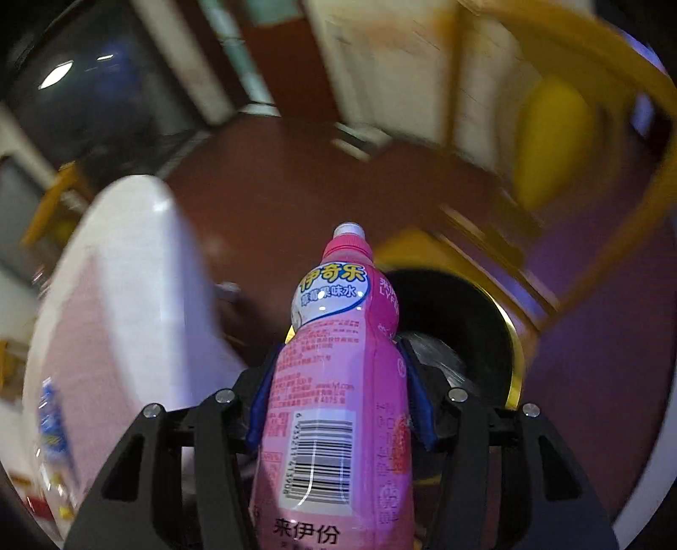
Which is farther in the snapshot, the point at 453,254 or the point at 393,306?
the point at 453,254

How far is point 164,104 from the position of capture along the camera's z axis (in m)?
1.77

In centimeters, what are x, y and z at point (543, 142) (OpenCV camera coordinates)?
(30.1, -20.5, 25.9)

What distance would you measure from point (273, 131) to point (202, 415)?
2.21 metres

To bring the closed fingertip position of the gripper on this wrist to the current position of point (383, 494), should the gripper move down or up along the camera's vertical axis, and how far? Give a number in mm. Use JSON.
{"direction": "down", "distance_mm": 21}

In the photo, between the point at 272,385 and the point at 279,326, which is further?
the point at 279,326

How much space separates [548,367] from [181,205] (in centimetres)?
243.2

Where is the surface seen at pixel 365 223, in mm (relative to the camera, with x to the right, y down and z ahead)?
(107, -260, 1181)

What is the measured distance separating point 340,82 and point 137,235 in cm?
150.1

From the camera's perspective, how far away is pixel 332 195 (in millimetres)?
1307

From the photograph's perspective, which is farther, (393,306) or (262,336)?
(262,336)

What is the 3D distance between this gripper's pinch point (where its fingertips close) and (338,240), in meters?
0.06

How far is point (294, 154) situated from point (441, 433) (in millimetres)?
1780

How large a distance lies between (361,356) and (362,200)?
1.24 m

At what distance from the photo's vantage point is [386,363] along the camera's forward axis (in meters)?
0.08

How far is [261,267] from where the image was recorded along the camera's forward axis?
121.3cm

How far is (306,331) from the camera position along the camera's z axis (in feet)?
0.31

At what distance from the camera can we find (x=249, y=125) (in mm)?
2023

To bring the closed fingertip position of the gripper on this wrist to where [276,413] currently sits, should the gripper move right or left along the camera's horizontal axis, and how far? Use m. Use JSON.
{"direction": "left", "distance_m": 0.022}

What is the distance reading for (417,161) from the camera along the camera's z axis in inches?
50.45

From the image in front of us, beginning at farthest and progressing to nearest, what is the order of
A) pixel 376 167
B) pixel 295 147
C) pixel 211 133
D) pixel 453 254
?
pixel 211 133
pixel 295 147
pixel 376 167
pixel 453 254

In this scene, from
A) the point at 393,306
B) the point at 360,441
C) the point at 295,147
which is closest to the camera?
the point at 360,441

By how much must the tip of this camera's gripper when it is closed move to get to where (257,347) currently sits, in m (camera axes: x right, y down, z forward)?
(-0.363, 0.254, 0.909)

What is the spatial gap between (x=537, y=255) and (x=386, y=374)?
3.838 ft

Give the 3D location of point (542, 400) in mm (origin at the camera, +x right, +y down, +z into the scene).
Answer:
(721, 437, 646)

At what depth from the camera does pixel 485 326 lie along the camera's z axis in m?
0.27

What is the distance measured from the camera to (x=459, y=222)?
523 mm
